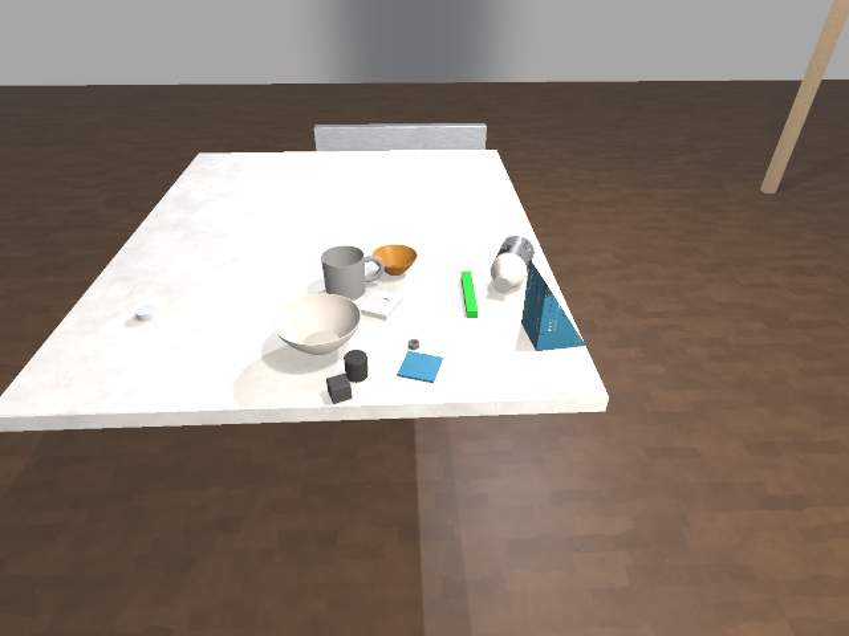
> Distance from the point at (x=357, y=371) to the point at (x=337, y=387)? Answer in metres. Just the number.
0.04
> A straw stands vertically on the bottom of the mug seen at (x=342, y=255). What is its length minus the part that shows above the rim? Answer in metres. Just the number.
0.07
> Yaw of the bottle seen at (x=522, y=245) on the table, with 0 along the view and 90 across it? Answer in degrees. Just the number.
20
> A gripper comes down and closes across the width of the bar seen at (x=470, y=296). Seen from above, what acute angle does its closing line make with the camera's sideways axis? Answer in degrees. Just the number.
2
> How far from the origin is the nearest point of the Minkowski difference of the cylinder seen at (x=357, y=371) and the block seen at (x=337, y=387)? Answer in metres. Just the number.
0.01
